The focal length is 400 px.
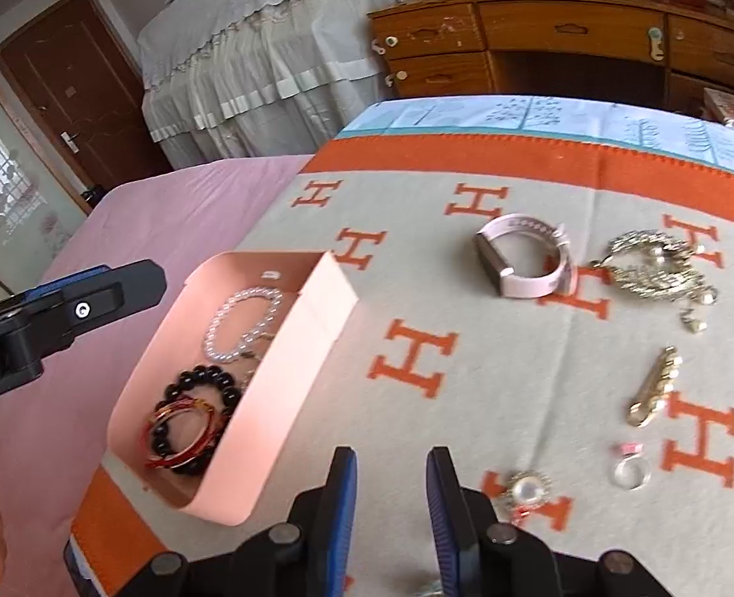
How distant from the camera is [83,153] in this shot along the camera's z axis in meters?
2.299

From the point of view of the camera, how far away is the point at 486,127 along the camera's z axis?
384mm

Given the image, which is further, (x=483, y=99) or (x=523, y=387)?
(x=483, y=99)

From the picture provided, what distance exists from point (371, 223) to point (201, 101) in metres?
1.614

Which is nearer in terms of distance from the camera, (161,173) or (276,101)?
(276,101)

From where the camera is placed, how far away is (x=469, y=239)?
27.6 centimetres

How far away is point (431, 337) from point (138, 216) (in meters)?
1.139

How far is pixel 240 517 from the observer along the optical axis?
194 millimetres

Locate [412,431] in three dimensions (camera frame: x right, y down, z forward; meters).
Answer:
(0.024, 0.070, 0.199)

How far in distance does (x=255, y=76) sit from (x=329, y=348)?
140.2cm

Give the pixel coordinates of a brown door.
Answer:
[75, 88]

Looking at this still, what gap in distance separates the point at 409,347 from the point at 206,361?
16.6cm

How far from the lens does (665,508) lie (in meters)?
0.121

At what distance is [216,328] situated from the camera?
0.313m

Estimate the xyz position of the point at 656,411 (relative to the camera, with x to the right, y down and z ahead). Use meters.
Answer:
(0.144, 0.051, 0.151)

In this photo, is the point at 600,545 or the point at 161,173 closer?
the point at 600,545

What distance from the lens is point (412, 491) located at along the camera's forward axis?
177mm

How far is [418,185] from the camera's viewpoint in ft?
1.131
